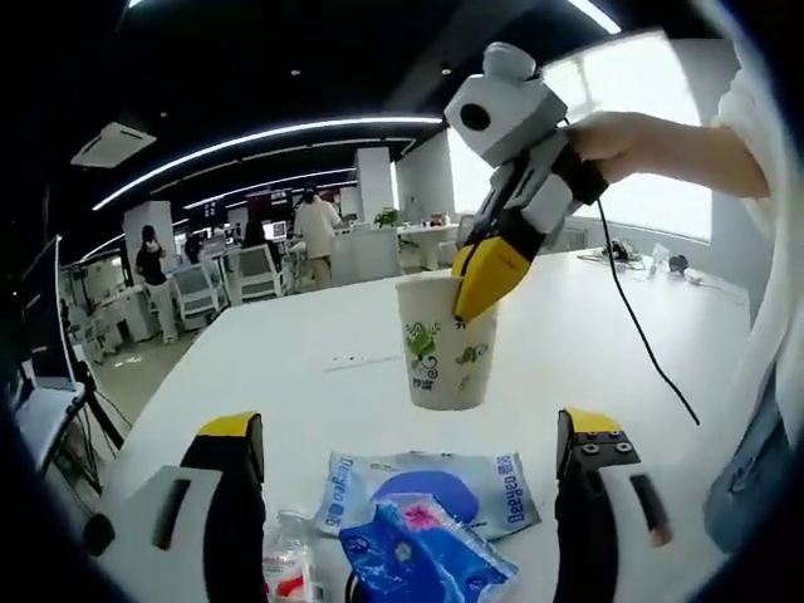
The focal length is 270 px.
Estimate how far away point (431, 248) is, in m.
3.771
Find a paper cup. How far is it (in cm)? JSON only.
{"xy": [447, 352], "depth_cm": 15.1}
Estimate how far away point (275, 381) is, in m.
0.451
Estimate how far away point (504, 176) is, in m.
0.172
